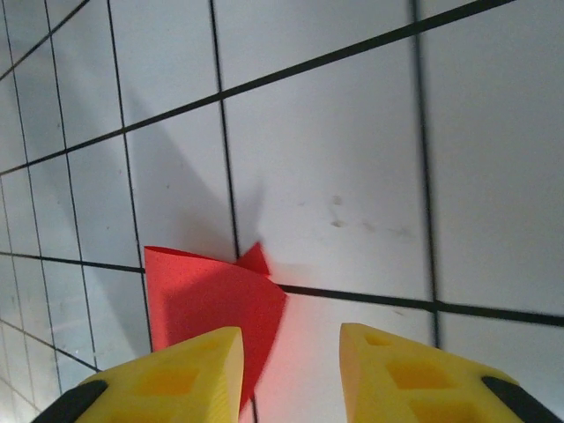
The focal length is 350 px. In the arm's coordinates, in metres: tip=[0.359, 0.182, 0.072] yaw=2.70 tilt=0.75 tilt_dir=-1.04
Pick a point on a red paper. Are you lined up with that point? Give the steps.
Red paper: pixel (200, 294)
Spot straight below the gripper: (380, 290)
Error right in the image ~ -0.094 m
Error up in the image ~ -0.014 m
Image right, in the arm's axes = (cos(yaw), sin(yaw)) = (cos(2.70), sin(2.70)) = (-0.904, 0.427)
Image up, in the arm's axes = (-sin(yaw), cos(yaw)) = (-0.427, -0.904)
Move = error right * image right + error up * image up = -0.094 * (-0.904, 0.427) + (-0.014) * (-0.427, -0.904) = (0.091, -0.027) m
New position = tip + move = (0.359, 0.182) + (0.091, -0.027) = (0.450, 0.155) m
Length of the move = sqrt(0.091**2 + (-0.027)**2) = 0.095 m
Lined up (within 0.02 m)? 0.095 >= 0.02, so no
